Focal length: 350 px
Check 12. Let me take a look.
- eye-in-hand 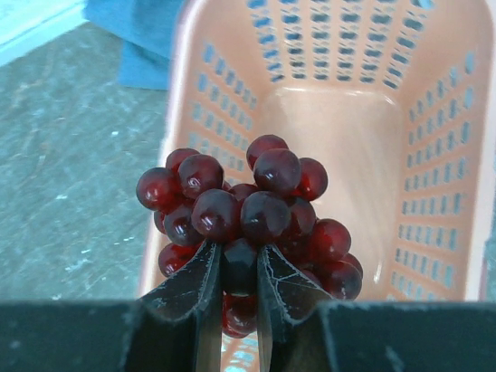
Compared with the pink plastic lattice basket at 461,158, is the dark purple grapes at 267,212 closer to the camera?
yes

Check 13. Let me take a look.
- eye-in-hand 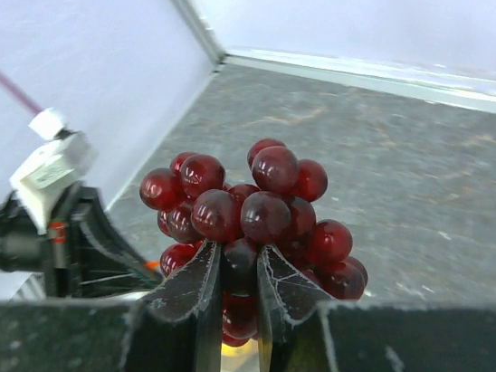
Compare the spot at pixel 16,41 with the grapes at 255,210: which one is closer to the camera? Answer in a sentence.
For the spot at pixel 16,41 versus the grapes at 255,210, closer to the camera is the grapes at 255,210.

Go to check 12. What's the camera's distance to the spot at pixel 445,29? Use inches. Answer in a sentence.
The distance between the lens and the spot at pixel 445,29 is 9.2 in.

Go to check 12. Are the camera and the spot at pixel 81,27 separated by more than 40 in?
no

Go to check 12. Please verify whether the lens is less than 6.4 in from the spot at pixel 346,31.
no

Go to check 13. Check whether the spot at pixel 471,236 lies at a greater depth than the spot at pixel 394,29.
no

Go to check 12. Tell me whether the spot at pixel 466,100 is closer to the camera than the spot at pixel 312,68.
yes

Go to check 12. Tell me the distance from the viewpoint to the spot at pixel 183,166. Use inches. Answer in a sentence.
The estimated depth of the spot at pixel 183,166 from the camera is 5.4 in.

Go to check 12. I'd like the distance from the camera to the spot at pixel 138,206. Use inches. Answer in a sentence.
The spot at pixel 138,206 is at a depth of 16.5 in.

